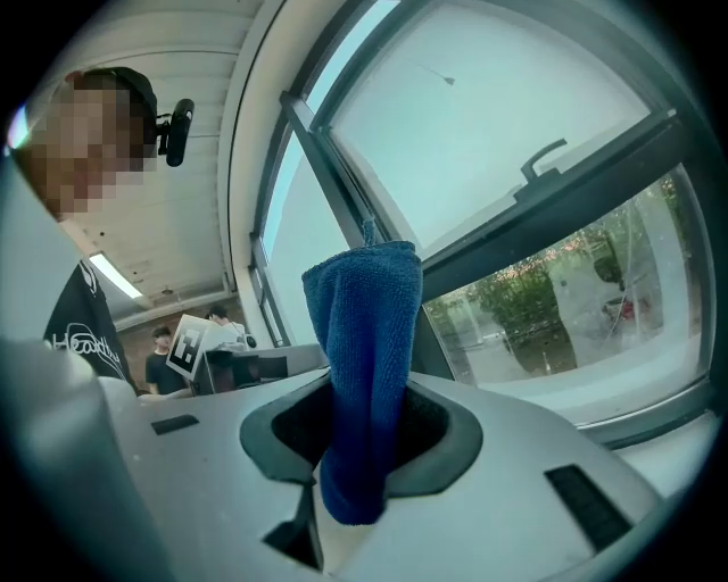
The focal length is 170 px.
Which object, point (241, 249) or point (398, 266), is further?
point (241, 249)

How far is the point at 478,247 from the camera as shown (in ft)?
1.103

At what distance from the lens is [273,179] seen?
4.164 feet

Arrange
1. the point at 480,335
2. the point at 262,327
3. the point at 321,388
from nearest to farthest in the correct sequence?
the point at 321,388 → the point at 480,335 → the point at 262,327

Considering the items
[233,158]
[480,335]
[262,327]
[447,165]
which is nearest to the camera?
[447,165]

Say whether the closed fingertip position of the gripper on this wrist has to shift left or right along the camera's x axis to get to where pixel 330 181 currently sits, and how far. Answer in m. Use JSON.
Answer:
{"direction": "left", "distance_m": 0.118}

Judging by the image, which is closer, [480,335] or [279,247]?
[480,335]

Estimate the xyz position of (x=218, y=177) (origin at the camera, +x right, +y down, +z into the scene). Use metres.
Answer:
(-1.403, -1.057, 1.188)

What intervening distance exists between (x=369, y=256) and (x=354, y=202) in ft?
1.771

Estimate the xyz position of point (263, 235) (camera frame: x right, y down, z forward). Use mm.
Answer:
(-1212, -618, 1840)

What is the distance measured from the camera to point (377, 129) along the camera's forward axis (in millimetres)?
474

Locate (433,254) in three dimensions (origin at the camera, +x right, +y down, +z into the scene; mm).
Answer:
(202, -97, 476)

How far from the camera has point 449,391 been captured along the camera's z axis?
0.208 feet

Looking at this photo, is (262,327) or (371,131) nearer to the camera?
(371,131)

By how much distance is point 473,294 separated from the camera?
45.5 centimetres

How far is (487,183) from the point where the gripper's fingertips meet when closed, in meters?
0.469

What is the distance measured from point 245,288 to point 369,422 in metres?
3.275

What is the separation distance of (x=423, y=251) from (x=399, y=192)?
0.205 meters

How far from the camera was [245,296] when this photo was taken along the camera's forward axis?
2570 mm

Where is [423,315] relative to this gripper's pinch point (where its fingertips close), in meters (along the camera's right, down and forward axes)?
(0.203, 0.040, 0.442)

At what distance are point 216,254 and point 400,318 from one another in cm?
352.1

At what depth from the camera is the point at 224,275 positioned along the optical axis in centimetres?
306.8

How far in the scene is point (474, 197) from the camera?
34.9cm

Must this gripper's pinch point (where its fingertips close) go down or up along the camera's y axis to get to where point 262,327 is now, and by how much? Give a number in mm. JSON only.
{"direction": "down", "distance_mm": 612}

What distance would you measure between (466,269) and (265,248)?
2.128 metres

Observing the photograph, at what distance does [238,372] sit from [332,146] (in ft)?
2.664

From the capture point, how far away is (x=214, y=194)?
147.9 centimetres
